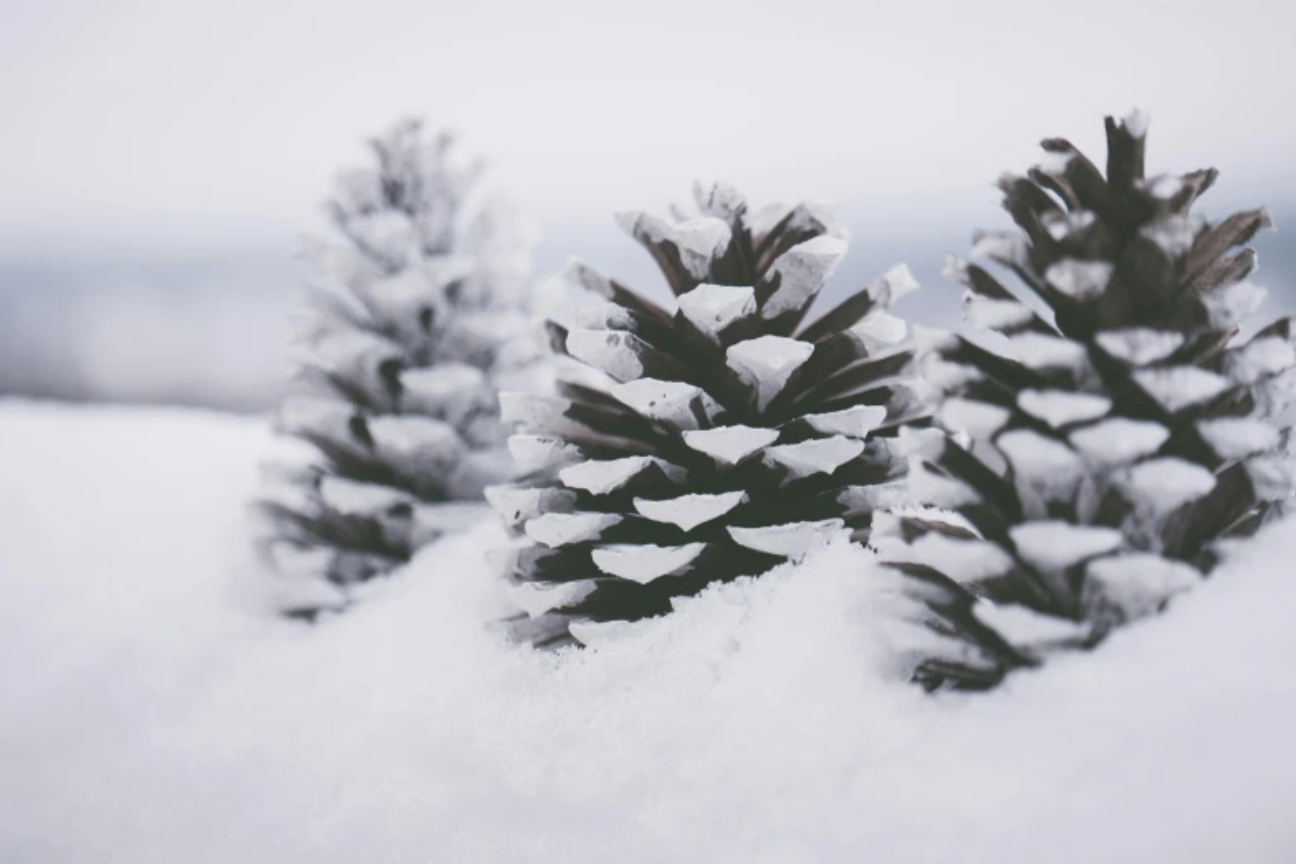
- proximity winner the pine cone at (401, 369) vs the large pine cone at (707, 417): The large pine cone
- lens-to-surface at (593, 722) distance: 21.1 cm
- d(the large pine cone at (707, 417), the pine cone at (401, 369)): 9.6 cm
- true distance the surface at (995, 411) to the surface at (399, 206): 16.5 cm
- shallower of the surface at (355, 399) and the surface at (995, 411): The surface at (995, 411)
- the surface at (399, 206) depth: 30.9 cm
